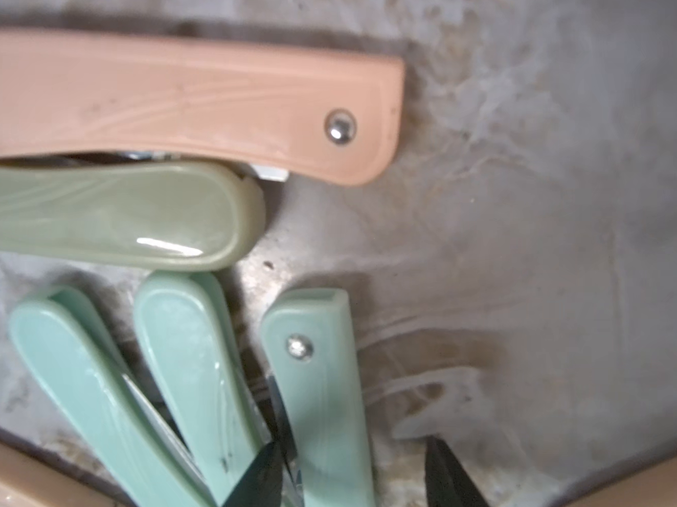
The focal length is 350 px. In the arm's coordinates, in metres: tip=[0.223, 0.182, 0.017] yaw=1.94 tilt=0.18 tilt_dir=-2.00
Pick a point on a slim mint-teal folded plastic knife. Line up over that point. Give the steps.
Slim mint-teal folded plastic knife: pixel (323, 384)
Where the gripper would land: (356, 460)
Offset right in the image ≈ -0.008 m
Offset up in the image ≈ 0.027 m
Image right, in the arm's axes = (cos(yaw), sin(yaw)) = (cos(1.94), sin(1.94)) = (-0.361, 0.933)
Image up, in the arm's axes = (-sin(yaw), cos(yaw)) = (-0.933, -0.361)
Move = offset right × image right + offset up × image up = -0.008 × (-0.361, 0.933) + 0.027 × (-0.933, -0.361) = (-0.022, -0.017) m
Target = tip + move = (0.223, 0.182) + (-0.022, -0.017) = (0.201, 0.165) m
Distance to move = √((-0.022)² + (-0.017)²) = 0.028 m
Lined up to begin with (within 0.02 m)? 0.028 ≥ 0.02, so no
